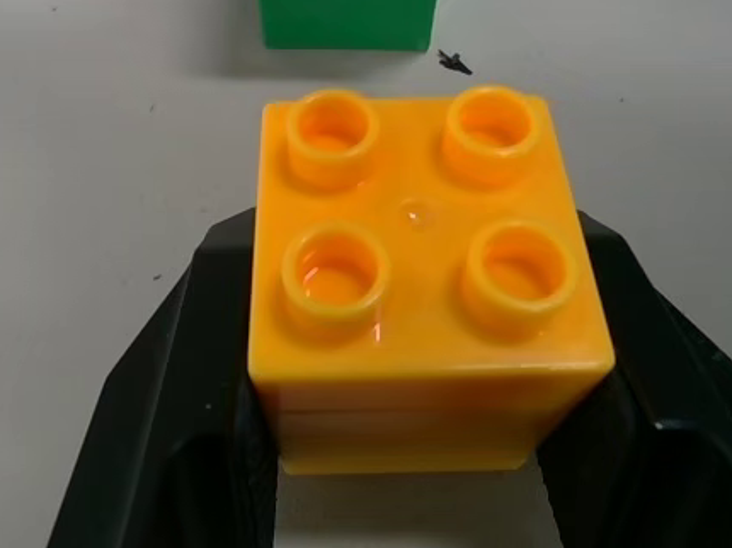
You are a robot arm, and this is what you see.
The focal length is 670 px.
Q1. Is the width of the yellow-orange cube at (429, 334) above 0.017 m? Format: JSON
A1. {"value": true}

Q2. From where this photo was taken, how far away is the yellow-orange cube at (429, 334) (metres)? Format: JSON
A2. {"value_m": 0.063}

